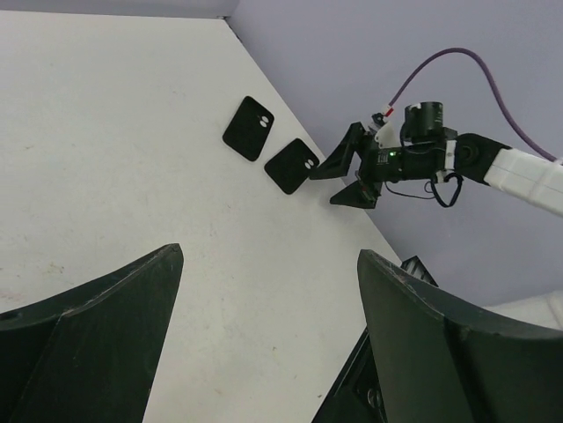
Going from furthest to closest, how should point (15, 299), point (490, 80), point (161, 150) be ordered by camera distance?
point (490, 80), point (161, 150), point (15, 299)

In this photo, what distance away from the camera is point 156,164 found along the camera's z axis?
500 millimetres

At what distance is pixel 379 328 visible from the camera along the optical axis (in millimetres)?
116

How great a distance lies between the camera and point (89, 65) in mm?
504

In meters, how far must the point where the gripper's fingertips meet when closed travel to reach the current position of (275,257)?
0.415

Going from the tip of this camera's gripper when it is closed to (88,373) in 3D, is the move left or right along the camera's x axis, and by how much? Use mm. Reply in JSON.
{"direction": "left", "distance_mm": 40}

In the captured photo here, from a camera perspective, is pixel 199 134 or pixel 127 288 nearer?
pixel 127 288

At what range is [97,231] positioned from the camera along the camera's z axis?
40.7 centimetres

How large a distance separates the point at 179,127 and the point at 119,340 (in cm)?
51.0

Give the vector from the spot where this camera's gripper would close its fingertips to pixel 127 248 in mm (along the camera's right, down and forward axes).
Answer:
(-180, 24, 271)

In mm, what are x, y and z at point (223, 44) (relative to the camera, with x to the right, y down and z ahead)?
(-122, -369, 743)

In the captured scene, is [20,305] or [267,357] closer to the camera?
[20,305]

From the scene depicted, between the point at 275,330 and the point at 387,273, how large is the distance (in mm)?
416

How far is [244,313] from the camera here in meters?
0.479

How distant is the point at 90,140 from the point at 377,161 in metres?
0.425

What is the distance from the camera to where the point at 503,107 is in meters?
0.633

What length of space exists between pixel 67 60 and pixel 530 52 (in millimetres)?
740

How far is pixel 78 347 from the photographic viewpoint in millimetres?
77

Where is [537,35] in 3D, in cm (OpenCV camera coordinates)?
(43.1, -30.0, 57.3)

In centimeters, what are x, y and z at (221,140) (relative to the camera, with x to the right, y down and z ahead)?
(-10.2, -13.0, 60.4)

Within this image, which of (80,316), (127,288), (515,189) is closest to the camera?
(80,316)

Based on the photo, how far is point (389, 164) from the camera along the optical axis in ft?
1.804

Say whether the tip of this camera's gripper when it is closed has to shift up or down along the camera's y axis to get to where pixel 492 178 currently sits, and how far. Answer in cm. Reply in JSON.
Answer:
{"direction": "up", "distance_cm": 6.5}

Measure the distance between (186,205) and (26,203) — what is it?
0.191 meters

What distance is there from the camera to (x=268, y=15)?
78.2cm

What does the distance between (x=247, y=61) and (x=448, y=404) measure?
0.808m
